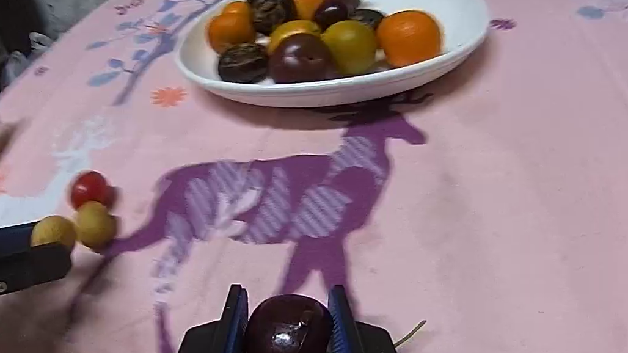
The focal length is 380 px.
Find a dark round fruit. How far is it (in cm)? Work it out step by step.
Position in the image: (301, 60)
Opposite edges: (269, 59), (331, 56)
Span in pixels = √((331 − 269)² + (59 − 56)²) = 62 px
True span ≈ 3.8 cm
Depth = focal length × true span / span in pixels = 380 × 3.8 / 62 = 23.3 cm
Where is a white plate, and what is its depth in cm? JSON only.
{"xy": [450, 2], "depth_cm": 27.6}
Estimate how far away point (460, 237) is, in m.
0.15
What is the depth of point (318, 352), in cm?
10.8
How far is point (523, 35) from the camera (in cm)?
24.6
